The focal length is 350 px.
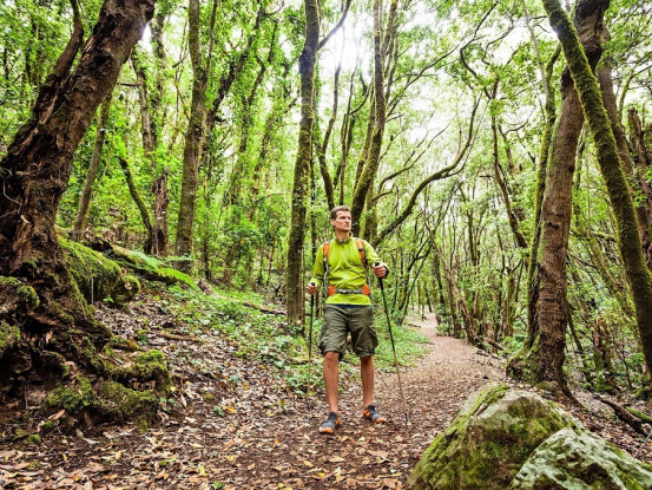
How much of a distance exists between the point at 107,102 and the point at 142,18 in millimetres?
5196

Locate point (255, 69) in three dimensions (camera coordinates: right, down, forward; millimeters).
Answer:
(-2693, -6736, 13655)

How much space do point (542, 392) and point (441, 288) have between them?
21.3 m

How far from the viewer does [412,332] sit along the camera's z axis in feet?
75.2

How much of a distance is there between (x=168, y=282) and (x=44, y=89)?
561 centimetres

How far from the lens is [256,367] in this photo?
20.8 feet

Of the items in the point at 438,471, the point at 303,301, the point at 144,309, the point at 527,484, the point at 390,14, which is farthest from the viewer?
the point at 390,14

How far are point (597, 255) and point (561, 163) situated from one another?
17.4ft

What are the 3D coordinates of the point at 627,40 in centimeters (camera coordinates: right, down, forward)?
(532, -359, 601)

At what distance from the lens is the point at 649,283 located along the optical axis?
4.29m

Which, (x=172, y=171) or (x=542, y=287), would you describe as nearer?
(x=542, y=287)

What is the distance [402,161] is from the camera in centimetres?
2441

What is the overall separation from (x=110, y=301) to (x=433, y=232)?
17.0m

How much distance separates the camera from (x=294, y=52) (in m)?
13.0

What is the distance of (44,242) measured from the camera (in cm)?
391

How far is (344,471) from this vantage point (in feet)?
10.7

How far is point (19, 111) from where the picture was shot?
761 centimetres

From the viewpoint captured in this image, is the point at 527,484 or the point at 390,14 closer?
the point at 527,484

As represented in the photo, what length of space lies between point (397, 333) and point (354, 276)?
14841 mm

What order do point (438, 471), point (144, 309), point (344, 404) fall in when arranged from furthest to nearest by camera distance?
point (144, 309), point (344, 404), point (438, 471)

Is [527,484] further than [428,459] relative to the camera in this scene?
No

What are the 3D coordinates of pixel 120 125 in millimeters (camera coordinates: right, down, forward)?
(-5280, -3071, 9319)

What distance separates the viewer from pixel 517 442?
7.72ft
